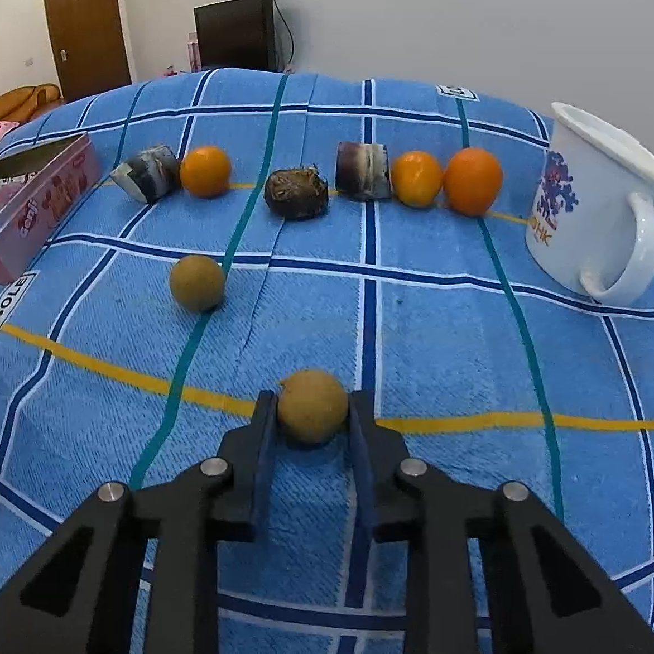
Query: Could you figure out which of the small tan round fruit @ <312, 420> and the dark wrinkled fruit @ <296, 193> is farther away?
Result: the dark wrinkled fruit
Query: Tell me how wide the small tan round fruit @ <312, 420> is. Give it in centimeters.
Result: 2.4 centimeters
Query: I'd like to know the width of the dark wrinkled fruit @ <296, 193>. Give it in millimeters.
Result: 40 millimeters
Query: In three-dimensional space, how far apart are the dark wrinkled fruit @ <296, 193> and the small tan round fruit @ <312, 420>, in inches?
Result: 5.4 inches
